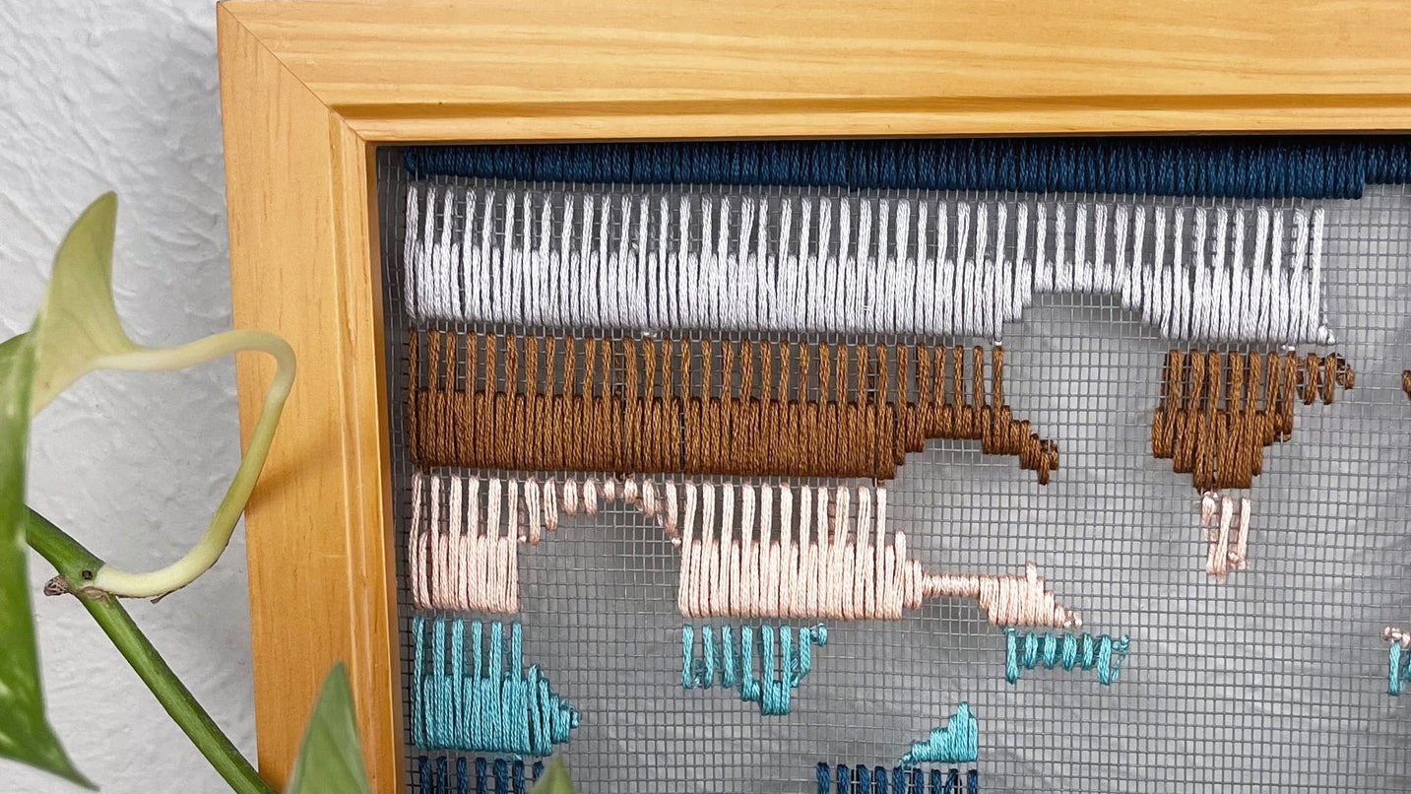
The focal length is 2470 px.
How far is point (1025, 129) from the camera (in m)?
0.398
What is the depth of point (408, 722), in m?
0.416
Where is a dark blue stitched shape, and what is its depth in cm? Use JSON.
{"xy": [1004, 166], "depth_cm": 40.4}
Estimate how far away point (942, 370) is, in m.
0.410
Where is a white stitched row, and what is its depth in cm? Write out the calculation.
Position in the image: (850, 260)
Endpoints: (405, 260), (1316, 268)
Size in the image = √((1316 - 405)² + (268 - 260)²) = 911 px
True size ≈ 15.1 cm
Depth = focal length · true size / size in the image = 2470 · 15.1 / 911 = 40.9 cm
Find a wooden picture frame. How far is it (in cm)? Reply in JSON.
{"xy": [978, 88], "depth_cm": 39.5}
